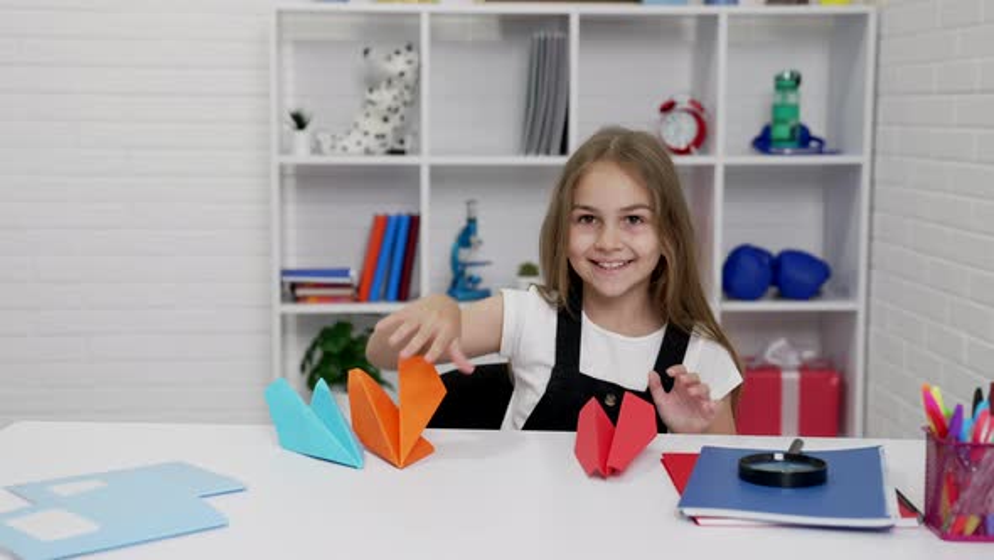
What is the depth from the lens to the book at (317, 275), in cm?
398.8
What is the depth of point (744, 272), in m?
3.994
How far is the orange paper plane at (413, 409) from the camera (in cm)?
182.2
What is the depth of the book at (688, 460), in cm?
167.9
